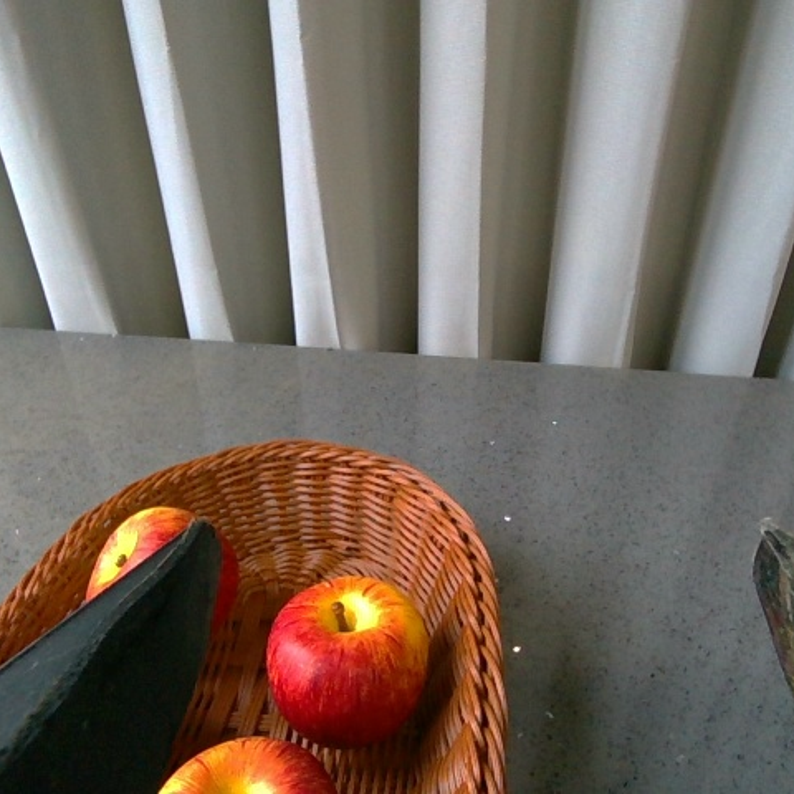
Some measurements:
Q: How far past the fingertips, in the pointing direction, is the apple basket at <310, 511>? Reply in plain English.
A: Projected onto the approach axis, the distance from the fingertips to the apple basket comes to 26.1 cm.
Q: Should the hand be moved left or right to match up with the red apple at <349, 640>? Reply in plain English.
A: With the gripper as reference, the red apple at <349, 640> sits to the left.
Q: Does the apple basket appear on the left or right relative to the tool tip? Reply in plain English.
A: To grasp the apple basket, the jaws have to slide left.
Q: How far must the end effector move forward until its tips are level with the red apple at <349, 640>? Reply in plain English.
A: Along where the gripper points, the separation between its tips and the red apple at <349, 640> is 11.4 cm.
Q: Need the vertical delta between the gripper's pointing axis and the red apple at <349, 640> in tool coordinates. Reply in plain English.
A: In the tool frame, the up-or-down offset from the tool line to the red apple at <349, 640> is 15.7 cm down.
